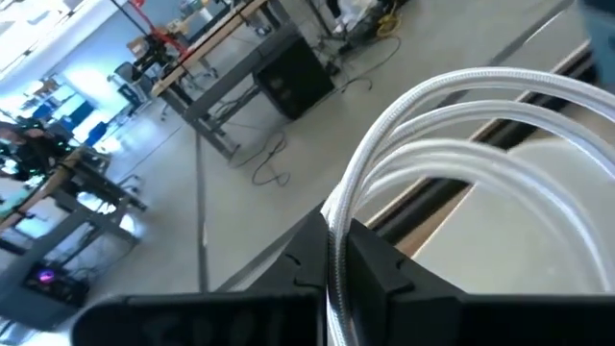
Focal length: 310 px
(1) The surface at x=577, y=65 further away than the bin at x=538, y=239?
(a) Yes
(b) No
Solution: a
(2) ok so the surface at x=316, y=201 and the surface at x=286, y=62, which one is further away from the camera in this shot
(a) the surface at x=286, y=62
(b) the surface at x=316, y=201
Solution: a
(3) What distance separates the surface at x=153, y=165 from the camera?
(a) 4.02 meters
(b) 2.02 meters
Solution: a
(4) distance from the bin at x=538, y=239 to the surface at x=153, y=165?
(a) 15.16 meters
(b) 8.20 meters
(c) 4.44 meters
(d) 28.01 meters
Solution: c
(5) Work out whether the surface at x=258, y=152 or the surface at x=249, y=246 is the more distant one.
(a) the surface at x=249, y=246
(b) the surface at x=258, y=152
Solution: b
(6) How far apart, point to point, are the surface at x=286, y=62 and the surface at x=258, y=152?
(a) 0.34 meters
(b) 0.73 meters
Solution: b
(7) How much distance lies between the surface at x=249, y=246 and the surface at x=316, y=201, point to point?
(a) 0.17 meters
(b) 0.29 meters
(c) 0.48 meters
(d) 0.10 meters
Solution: c
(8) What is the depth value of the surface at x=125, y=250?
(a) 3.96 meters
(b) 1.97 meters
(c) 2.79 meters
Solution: c
